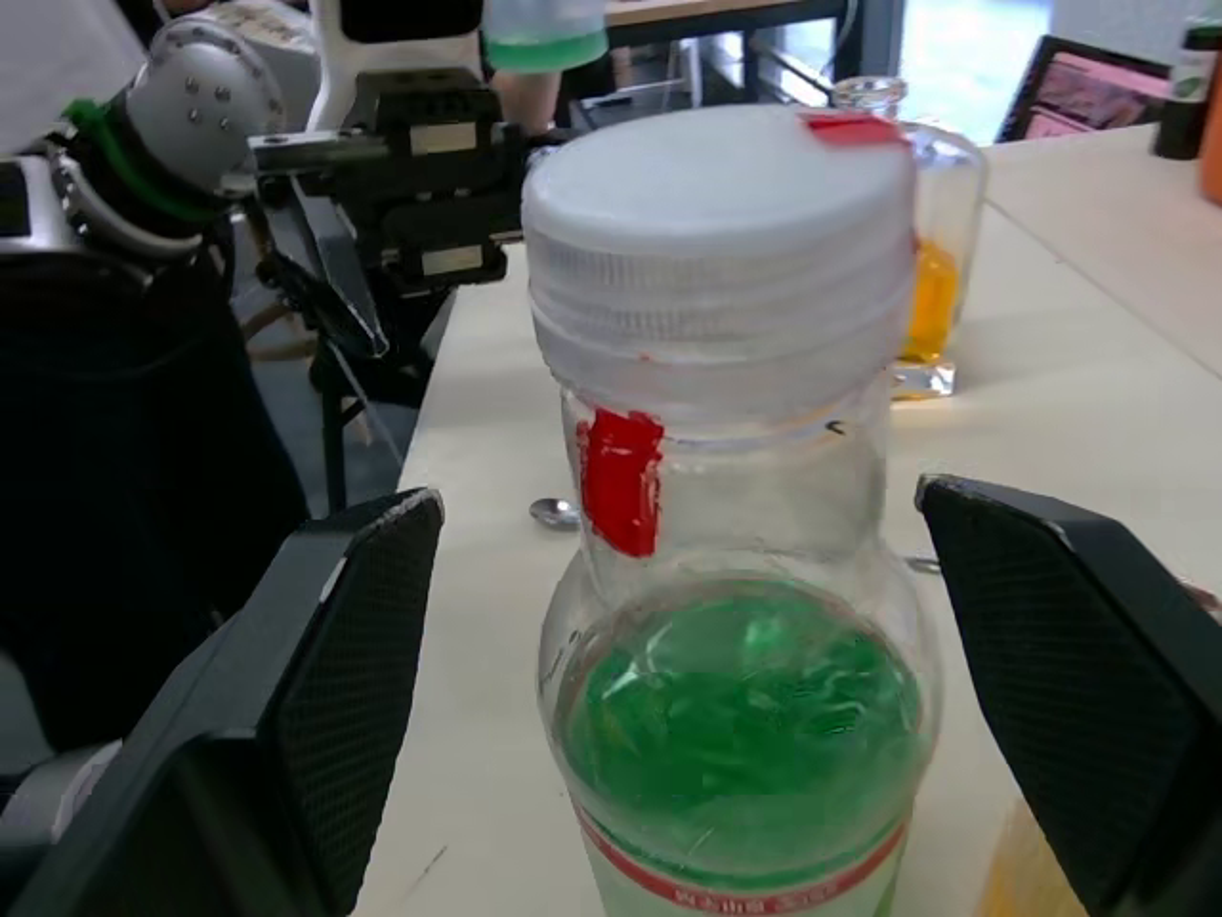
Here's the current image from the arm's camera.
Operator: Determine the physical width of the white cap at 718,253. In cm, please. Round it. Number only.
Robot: 3
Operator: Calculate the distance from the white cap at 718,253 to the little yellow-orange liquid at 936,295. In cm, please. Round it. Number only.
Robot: 30
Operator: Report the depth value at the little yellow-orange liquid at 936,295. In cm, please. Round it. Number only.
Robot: 33
